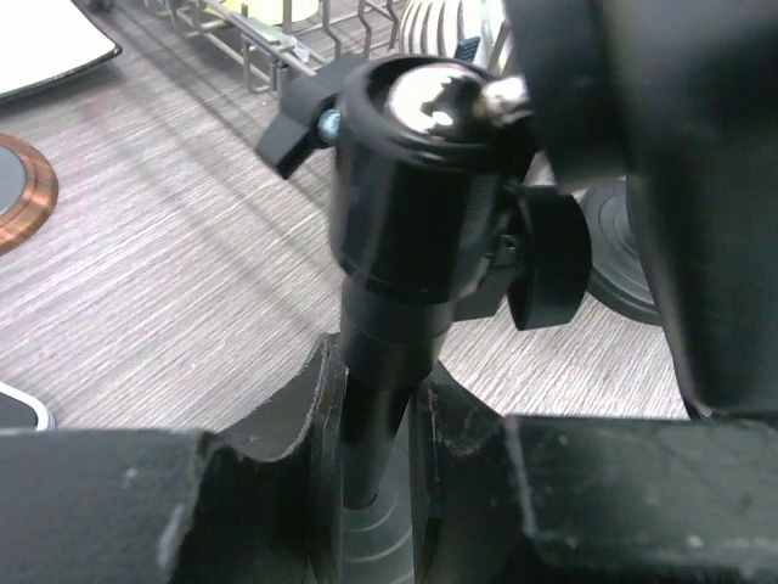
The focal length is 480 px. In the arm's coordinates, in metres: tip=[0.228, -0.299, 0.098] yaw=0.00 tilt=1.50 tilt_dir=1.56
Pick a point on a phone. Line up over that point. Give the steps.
Phone: pixel (22, 413)
Where the gripper would land: (379, 353)
Offset right in the image ≈ -0.131 m
Offset up in the image ≈ 0.000 m
Image right, in the arm's axes = (cos(yaw), sin(yaw)) = (cos(0.00), sin(0.00)) = (1.000, 0.000)
Image up, in the arm's axes = (-sin(yaw), cos(yaw)) = (0.000, 1.000)
Move = offset right * image right + offset up * image up = -0.131 * (1.000, 0.000) + 0.000 * (0.000, 1.000) = (-0.131, 0.000) m
New position = tip + move = (0.228, -0.299) + (-0.131, 0.000) = (0.097, -0.299) m
Length of the move = sqrt((-0.131)^2 + 0.000^2) = 0.131 m
Lined up to begin with (within 0.02 m)? 0.131 >= 0.02, so no
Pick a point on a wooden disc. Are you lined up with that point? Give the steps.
Wooden disc: pixel (28, 213)
Where the gripper would land: (379, 353)
Offset right in the image ≈ -0.169 m
Offset up in the image ≈ 0.102 m
Image right, in the arm's axes = (cos(yaw), sin(yaw)) = (cos(0.00), sin(0.00)) = (1.000, 0.000)
Image up, in the arm's axes = (-sin(yaw), cos(yaw)) = (0.000, 1.000)
Move = offset right * image right + offset up * image up = -0.169 * (1.000, 0.000) + 0.102 * (0.000, 1.000) = (-0.169, 0.102) m
New position = tip + move = (0.228, -0.299) + (-0.169, 0.102) = (0.059, -0.197) m
Length of the move = sqrt((-0.169)^2 + 0.102^2) = 0.197 m
Lined up (within 0.02 m)? 0.197 >= 0.02, so no
